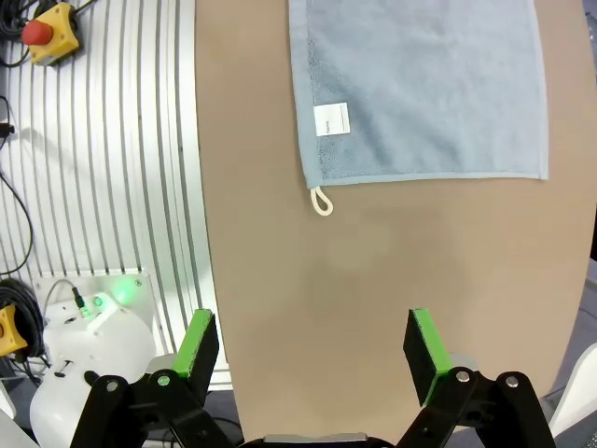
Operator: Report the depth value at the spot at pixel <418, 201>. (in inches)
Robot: Approx. 14.4 in
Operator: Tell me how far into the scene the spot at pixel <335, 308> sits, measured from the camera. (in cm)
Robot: Approx. 38.6 cm
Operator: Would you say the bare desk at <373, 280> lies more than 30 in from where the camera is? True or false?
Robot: False
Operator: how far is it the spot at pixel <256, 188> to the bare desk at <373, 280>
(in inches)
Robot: Approx. 6.6 in
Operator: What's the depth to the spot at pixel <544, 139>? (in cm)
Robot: Approx. 36.7 cm
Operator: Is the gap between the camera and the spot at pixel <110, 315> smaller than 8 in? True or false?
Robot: False
